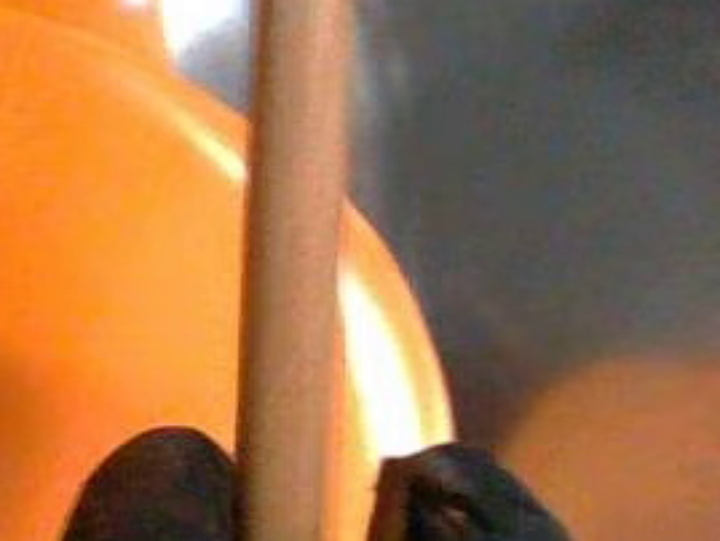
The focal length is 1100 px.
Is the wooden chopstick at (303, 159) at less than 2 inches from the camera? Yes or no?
No

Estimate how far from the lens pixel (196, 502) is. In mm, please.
About 81 millimeters

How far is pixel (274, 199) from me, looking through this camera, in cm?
About 9 centimeters

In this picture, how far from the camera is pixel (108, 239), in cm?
About 19 centimeters

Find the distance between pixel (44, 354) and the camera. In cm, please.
About 18 centimeters

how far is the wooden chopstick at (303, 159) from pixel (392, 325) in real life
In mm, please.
About 159 millimeters

